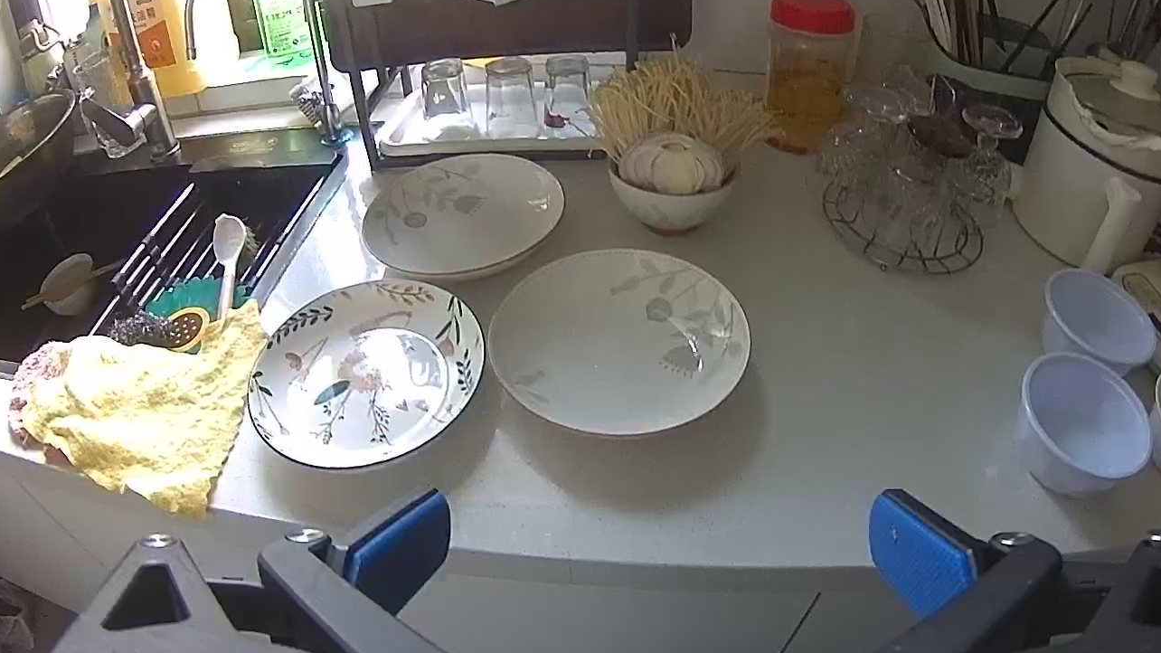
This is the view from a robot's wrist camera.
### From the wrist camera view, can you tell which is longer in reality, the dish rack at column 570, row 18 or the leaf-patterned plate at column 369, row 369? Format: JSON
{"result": "dish rack"}

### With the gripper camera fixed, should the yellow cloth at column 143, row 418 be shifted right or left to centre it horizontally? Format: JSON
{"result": "right"}

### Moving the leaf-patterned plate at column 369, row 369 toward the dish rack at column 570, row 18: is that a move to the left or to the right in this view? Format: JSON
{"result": "right"}

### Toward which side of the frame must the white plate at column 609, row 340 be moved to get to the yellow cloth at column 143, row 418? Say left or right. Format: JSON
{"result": "left"}

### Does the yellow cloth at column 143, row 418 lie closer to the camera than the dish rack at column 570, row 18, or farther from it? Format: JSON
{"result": "closer"}

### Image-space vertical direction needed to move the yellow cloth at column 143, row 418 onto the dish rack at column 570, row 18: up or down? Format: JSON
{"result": "up"}

